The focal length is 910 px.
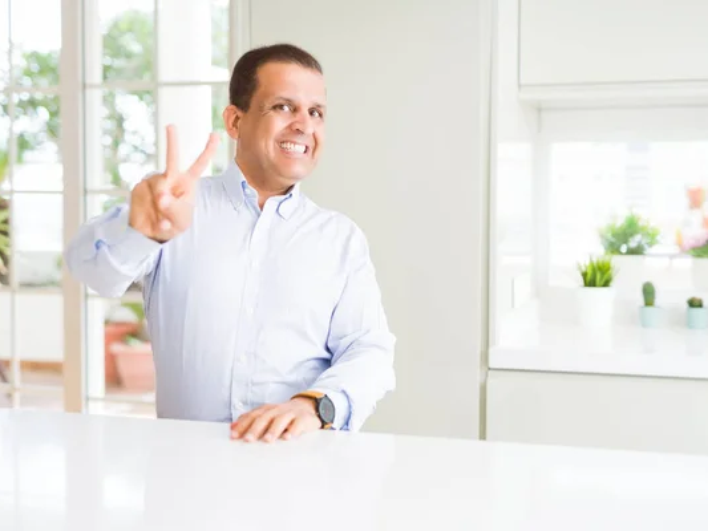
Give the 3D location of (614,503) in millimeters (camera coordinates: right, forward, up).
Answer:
(309, 1077, -283)

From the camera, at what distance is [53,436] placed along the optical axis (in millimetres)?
1398

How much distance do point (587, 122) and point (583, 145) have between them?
0.08 meters

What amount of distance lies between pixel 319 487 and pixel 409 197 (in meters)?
1.59

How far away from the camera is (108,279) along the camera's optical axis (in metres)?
1.62

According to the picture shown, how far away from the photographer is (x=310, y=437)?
4.63ft

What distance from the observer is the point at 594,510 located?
105 centimetres

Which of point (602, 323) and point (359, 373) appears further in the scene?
point (602, 323)

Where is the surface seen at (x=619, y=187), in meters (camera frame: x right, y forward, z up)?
(0.98, 3.36, 0.29)

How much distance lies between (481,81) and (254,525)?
183cm

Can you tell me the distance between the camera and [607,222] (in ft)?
11.1

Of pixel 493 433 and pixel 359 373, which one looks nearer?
pixel 359 373

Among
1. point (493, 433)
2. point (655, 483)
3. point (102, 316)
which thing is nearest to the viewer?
point (655, 483)

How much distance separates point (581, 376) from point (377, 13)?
46.7 inches

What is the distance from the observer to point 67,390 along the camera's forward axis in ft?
10.4

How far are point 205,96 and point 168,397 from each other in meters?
1.49

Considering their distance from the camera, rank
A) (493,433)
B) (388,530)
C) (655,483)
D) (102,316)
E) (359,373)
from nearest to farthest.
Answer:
(388,530), (655,483), (359,373), (493,433), (102,316)

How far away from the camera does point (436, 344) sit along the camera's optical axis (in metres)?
2.61

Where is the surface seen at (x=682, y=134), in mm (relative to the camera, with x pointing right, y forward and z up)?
(1184, 3272, 472)

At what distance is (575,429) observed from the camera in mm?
2545

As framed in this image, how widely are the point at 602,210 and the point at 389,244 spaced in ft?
3.65

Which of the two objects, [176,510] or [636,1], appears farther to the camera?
[636,1]

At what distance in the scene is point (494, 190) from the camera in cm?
257
